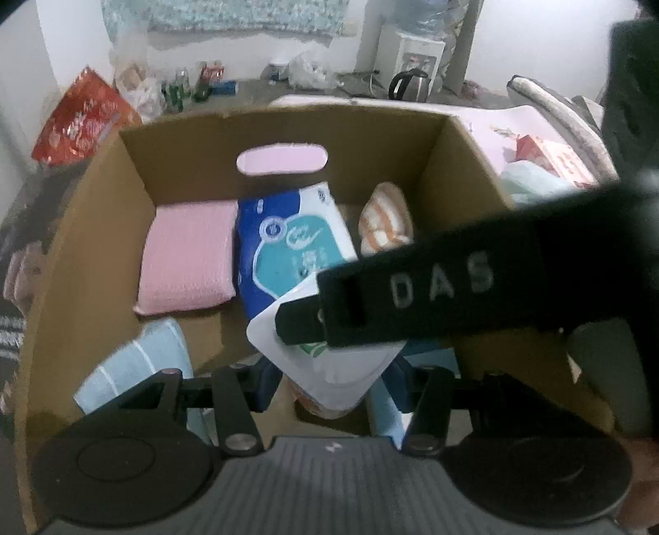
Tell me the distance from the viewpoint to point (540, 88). 51.1 cm.
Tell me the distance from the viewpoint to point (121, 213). 20.9 cm.
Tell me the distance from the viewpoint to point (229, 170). 25.6 cm.
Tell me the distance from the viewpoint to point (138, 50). 103.5 cm.
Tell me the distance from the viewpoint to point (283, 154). 25.5 cm.
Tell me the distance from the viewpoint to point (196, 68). 125.7 cm.
